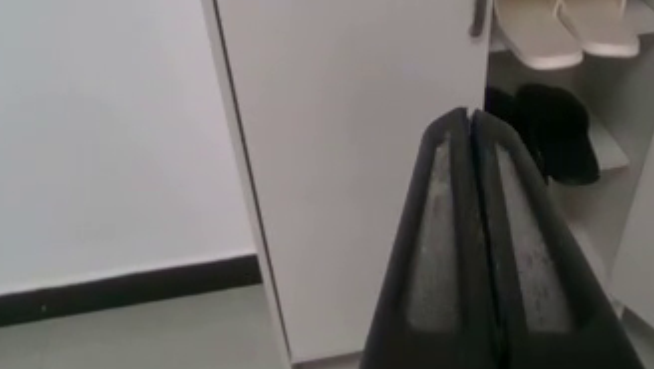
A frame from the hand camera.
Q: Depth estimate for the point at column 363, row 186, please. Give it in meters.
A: 0.788
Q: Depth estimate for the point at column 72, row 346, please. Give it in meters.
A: 1.266
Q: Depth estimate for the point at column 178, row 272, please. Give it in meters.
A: 1.281
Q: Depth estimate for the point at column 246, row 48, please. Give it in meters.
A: 0.639
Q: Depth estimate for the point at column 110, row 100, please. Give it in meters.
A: 1.026
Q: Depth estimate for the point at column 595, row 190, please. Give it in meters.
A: 1.057
